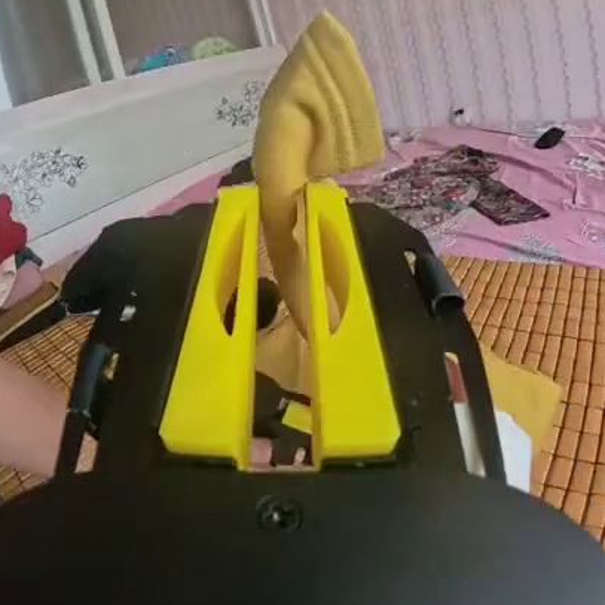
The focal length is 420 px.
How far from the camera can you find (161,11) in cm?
138.0

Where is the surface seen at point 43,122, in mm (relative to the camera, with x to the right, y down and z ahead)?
(-832, -527, 1077)

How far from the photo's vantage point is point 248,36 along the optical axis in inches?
69.27

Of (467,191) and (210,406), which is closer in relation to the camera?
(210,406)

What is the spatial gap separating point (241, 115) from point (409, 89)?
2.556 ft

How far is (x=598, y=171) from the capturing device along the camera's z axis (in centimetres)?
90.6

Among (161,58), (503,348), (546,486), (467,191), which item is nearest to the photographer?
(546,486)

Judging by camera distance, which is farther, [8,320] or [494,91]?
[494,91]

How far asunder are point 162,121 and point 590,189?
141.2 cm

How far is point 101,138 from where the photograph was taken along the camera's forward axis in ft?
4.044

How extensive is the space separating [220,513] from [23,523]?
28mm

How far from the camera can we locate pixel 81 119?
1.162 metres

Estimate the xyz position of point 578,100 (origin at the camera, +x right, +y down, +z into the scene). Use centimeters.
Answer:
(112.0, -71.7, 130.5)

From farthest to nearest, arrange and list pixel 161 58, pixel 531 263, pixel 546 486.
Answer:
pixel 161 58 → pixel 531 263 → pixel 546 486

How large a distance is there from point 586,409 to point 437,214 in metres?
0.592

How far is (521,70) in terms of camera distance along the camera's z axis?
1.358 meters

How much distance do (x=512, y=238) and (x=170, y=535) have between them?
87.2 centimetres

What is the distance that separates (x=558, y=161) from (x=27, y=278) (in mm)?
1408

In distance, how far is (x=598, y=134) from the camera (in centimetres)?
109.9

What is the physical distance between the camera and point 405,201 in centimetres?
97.0

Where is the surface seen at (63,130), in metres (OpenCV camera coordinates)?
(-0.784, -0.520, 1.128)

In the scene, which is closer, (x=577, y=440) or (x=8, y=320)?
(x=577, y=440)

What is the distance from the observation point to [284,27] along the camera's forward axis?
1.772 metres
